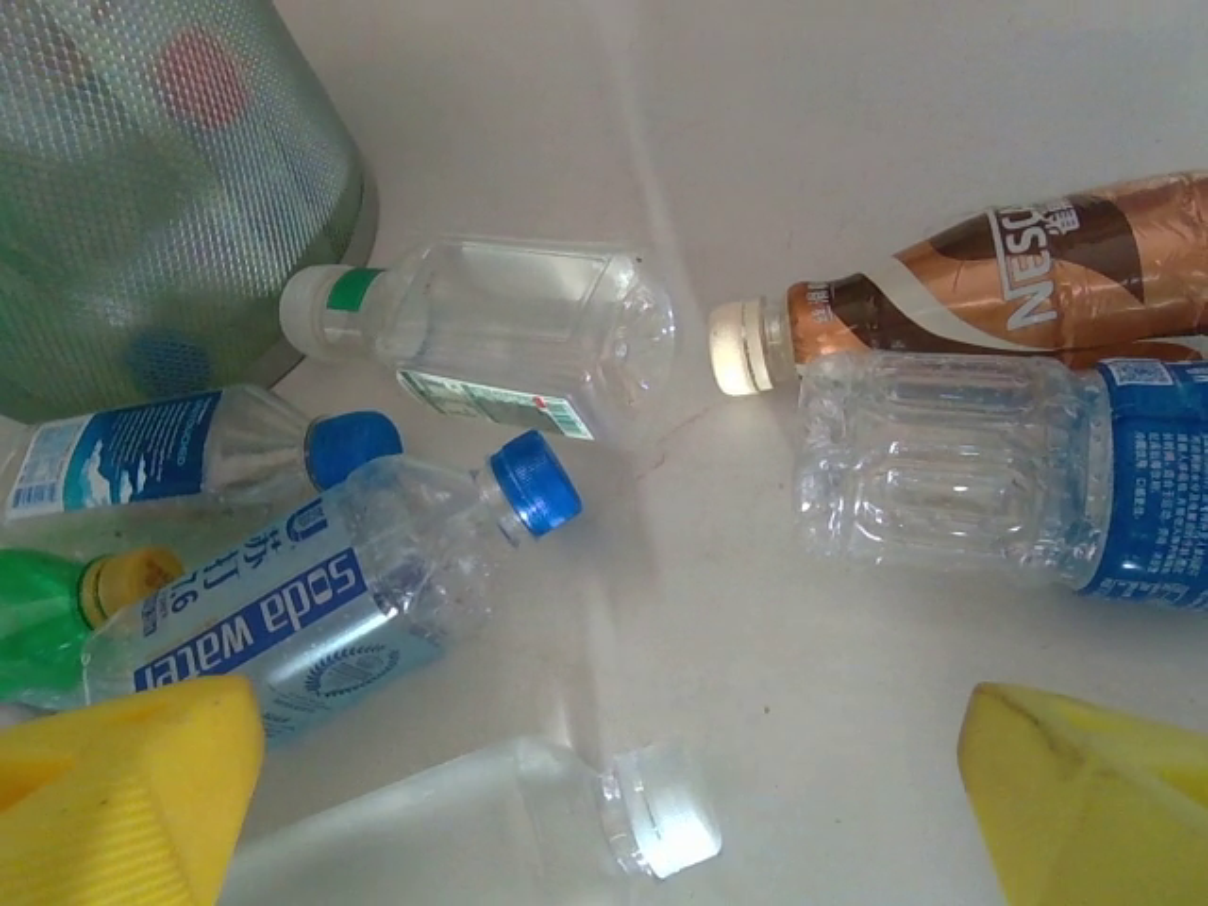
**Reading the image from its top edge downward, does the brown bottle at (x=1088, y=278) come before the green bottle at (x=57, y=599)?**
yes

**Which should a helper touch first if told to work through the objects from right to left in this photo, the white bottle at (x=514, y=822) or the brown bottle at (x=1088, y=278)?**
the brown bottle

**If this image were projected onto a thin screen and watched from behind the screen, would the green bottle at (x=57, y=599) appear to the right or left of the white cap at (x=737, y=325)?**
right

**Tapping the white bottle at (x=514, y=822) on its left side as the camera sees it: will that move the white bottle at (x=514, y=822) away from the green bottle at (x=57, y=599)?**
yes

